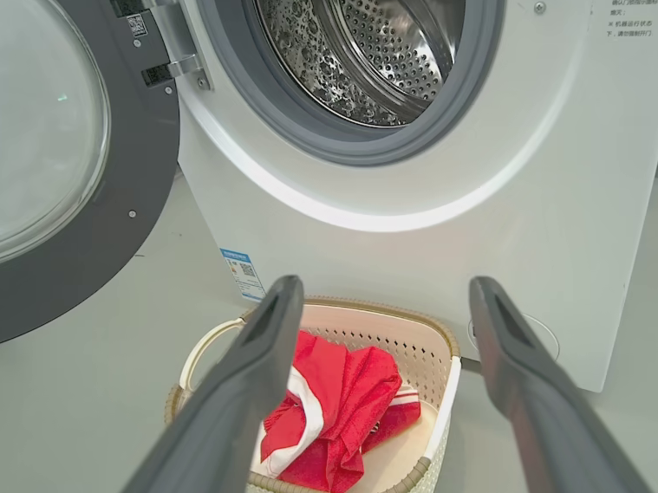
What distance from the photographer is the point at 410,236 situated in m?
0.45

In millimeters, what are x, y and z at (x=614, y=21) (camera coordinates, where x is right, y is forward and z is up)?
(180, 250, 143)

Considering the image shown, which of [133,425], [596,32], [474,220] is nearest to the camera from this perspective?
[596,32]

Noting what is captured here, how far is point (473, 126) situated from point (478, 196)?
6.2cm

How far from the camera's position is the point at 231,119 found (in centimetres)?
49.7

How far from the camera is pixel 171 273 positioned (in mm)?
888

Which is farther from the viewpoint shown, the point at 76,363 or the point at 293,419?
the point at 76,363

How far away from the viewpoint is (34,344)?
0.78 metres

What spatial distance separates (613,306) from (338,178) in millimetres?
303

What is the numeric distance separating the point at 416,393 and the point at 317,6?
42.1cm

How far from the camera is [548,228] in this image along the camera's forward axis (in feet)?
1.17

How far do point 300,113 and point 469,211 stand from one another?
0.695 ft

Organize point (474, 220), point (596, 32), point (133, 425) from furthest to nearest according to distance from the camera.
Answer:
point (133, 425) → point (474, 220) → point (596, 32)

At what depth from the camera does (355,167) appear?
46.0 cm

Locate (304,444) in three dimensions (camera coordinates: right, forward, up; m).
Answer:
(-0.021, 0.371, -0.172)

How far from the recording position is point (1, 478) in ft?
1.79

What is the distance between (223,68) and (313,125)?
0.11m

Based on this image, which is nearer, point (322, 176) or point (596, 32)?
point (596, 32)

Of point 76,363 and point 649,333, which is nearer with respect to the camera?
point 649,333

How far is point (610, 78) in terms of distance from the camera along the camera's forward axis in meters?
0.27

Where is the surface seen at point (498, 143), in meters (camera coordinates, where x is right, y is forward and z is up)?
(0.144, 0.351, 0.088)

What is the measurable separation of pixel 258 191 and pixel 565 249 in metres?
0.35

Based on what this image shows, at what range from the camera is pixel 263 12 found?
16.97 inches
